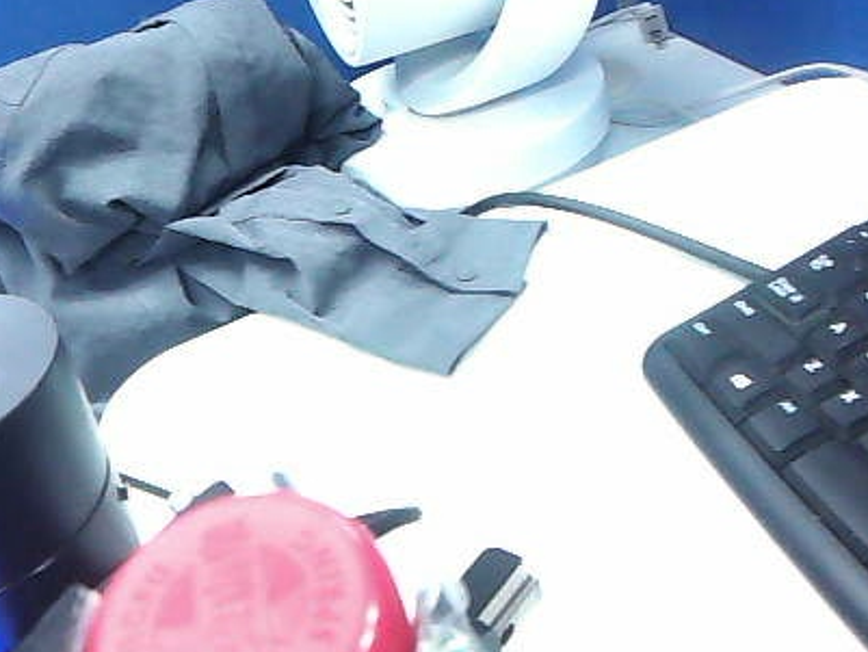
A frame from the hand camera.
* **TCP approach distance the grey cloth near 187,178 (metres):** 0.395
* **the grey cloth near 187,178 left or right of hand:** left
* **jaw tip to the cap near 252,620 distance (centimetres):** 0.8
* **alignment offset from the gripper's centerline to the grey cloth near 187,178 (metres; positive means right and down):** (-0.085, 0.176)
